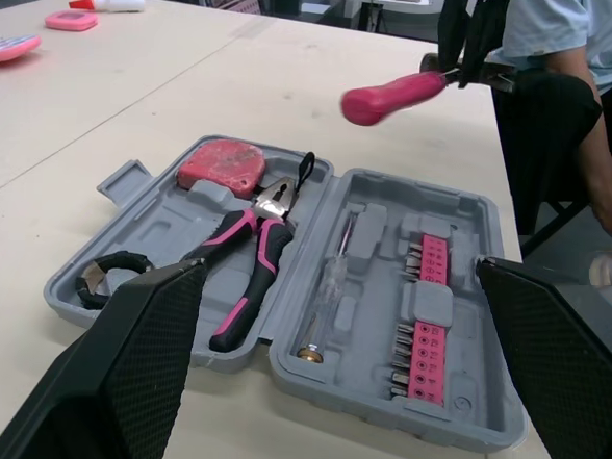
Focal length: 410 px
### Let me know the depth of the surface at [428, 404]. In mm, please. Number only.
181

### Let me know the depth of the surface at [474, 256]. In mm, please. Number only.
273

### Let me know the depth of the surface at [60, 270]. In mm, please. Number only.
223

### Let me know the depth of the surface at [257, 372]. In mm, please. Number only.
206

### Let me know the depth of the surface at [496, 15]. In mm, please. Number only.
270

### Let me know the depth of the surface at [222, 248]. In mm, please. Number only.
254

